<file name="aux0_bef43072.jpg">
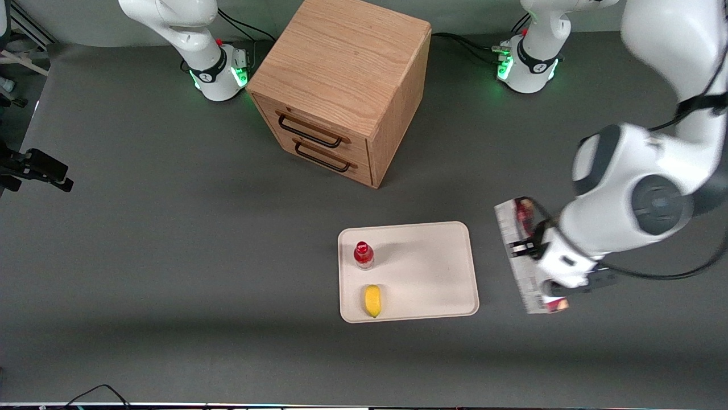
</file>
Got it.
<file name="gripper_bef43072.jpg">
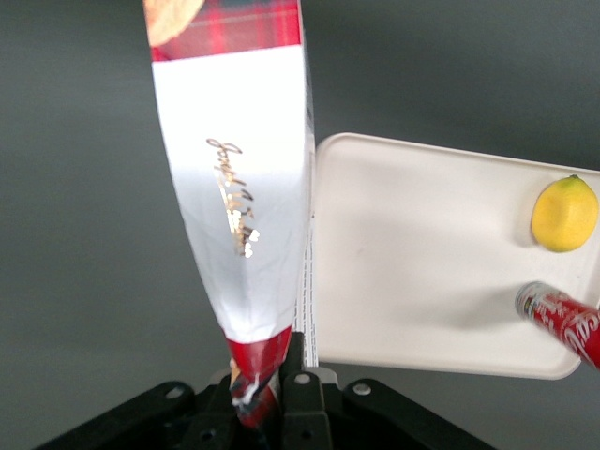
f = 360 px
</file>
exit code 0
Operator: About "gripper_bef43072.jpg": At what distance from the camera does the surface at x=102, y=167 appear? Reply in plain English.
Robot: Roughly 38.3 centimeters.
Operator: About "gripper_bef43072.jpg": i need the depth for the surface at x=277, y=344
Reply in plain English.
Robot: Close to 10.2 centimeters.
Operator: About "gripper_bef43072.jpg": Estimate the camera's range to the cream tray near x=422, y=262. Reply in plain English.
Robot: The cream tray near x=422, y=262 sits about 43.4 centimeters away.
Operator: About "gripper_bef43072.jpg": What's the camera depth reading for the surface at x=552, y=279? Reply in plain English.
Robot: I'd estimate 45.3 centimeters.
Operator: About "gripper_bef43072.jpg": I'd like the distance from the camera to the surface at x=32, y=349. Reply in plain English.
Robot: The surface at x=32, y=349 sits about 41.5 centimeters away.
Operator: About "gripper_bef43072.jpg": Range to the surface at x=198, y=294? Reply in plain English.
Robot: Its depth is about 41.9 centimeters.
